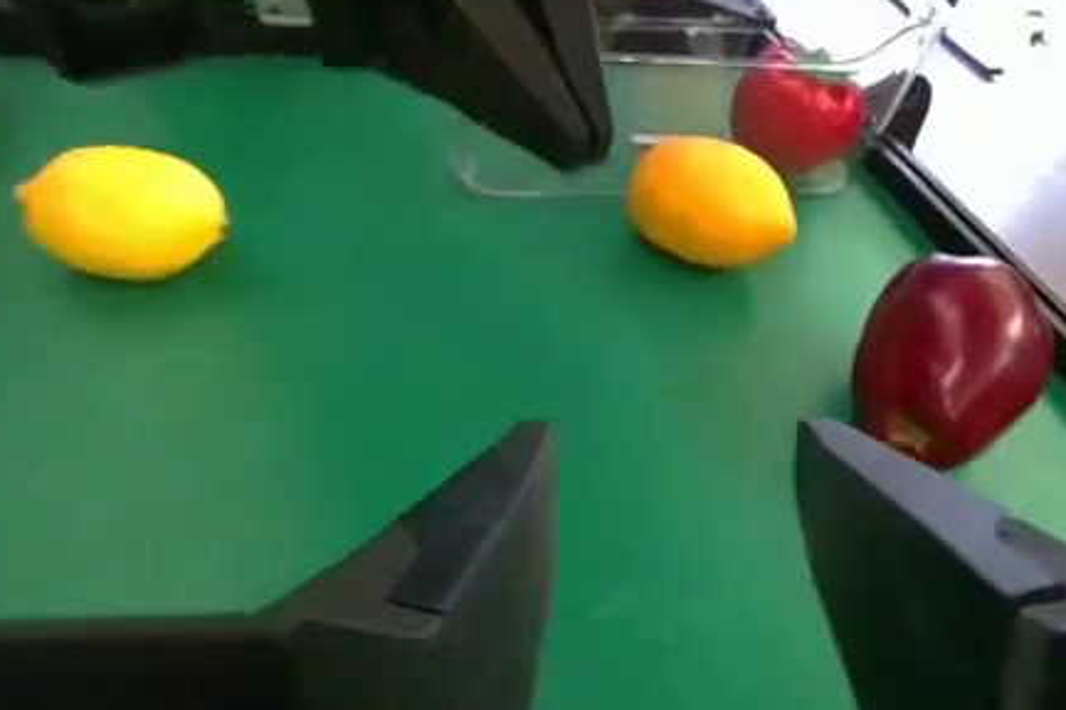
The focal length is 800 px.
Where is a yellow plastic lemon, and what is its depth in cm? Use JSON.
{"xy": [124, 210], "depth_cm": 29.1}
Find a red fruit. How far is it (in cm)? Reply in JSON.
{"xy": [953, 363], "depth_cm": 28.7}
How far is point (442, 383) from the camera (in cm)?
30.7
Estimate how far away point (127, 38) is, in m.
0.179
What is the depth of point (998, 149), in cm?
250.6
